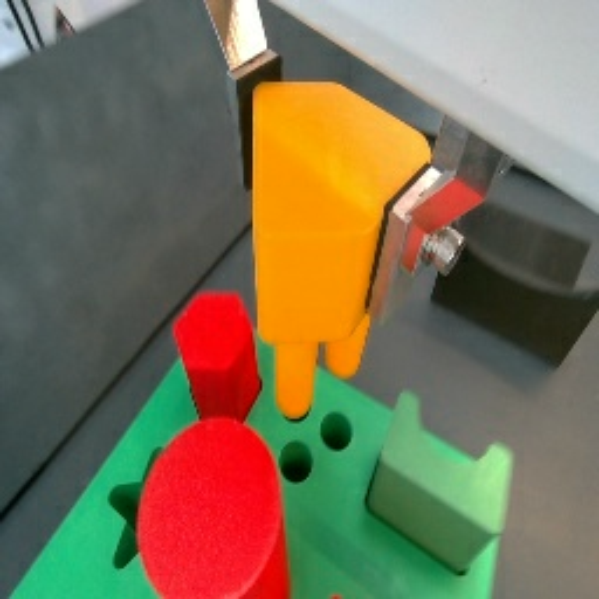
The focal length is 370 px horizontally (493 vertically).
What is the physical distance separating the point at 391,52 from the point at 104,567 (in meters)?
0.240

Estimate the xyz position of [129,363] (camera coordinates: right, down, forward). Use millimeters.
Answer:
(-151, 43, 340)

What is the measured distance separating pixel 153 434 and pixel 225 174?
0.799 feet

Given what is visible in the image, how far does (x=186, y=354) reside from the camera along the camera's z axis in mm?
220

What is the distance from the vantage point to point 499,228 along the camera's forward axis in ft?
1.280

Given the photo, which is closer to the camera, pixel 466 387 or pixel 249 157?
pixel 249 157

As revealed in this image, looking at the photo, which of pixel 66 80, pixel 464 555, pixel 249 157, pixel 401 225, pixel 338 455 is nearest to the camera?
pixel 401 225

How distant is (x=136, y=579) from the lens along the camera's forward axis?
20.4 centimetres

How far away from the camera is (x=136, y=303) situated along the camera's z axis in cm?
34.5

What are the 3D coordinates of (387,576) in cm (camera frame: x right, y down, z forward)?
(5.3, 11.5, 20.3)

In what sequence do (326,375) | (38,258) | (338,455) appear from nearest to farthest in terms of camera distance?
(338,455), (326,375), (38,258)

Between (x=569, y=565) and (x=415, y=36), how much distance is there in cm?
29.8

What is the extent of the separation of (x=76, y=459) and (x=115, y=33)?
11.83 inches

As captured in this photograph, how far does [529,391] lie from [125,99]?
42.7cm

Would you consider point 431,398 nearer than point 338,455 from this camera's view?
No

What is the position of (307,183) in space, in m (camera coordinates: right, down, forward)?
(0.005, -0.027, 0.112)

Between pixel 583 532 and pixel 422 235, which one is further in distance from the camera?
pixel 583 532

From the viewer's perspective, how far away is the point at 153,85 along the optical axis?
1.228ft

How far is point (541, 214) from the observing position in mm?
438

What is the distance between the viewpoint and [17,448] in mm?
277

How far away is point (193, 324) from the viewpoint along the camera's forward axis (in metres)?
0.233

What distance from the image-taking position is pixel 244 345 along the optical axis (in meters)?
0.226

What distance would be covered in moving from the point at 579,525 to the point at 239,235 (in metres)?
0.360
